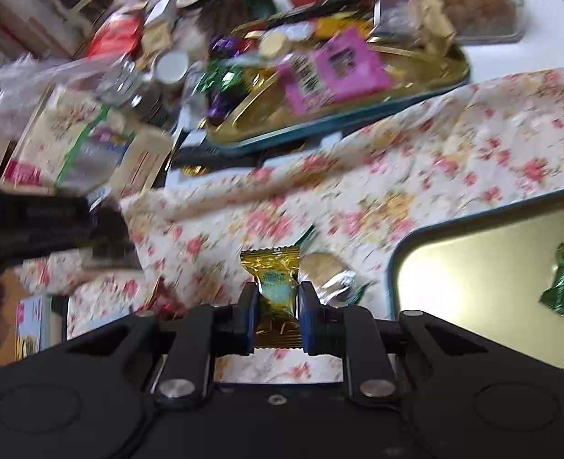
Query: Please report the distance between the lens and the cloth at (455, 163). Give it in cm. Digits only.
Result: 29.4
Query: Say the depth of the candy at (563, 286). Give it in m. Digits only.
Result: 0.209
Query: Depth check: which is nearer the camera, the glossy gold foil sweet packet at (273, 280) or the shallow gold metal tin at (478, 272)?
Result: glossy gold foil sweet packet
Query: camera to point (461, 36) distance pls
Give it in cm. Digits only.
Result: 32.9
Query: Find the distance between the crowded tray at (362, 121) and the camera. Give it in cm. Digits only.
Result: 32.6
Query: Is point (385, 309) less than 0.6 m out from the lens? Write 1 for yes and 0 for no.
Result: 1
